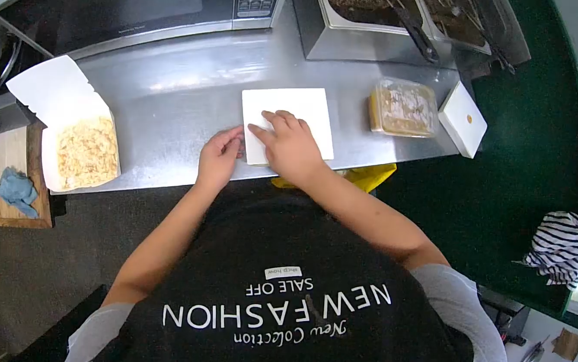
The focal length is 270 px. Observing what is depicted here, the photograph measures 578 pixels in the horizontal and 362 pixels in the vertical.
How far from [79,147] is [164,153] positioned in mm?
190

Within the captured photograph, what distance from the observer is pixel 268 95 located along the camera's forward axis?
492 mm

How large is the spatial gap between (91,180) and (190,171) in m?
0.213

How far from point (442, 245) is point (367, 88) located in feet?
1.437

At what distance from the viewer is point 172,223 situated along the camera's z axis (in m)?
0.375

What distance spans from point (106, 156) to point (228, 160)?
25.5cm

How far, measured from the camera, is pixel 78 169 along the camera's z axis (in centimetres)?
41.5

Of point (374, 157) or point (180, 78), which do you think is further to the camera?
point (374, 157)

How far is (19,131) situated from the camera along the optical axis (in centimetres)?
42.5

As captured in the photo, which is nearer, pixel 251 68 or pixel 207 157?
pixel 207 157

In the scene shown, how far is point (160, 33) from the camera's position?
448 millimetres

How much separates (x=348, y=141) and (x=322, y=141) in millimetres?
97

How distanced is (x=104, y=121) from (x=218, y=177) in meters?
0.285

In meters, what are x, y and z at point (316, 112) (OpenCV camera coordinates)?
(0.057, -0.132, 0.509)

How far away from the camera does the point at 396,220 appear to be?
385mm

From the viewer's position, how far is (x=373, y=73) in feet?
1.964

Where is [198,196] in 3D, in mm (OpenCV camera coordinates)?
(-141, 25, 402)

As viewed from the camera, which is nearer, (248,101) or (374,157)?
(248,101)

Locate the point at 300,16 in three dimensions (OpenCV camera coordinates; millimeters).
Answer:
(45, -382, 542)

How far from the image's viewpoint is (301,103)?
502 millimetres

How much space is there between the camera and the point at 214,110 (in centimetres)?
51.0
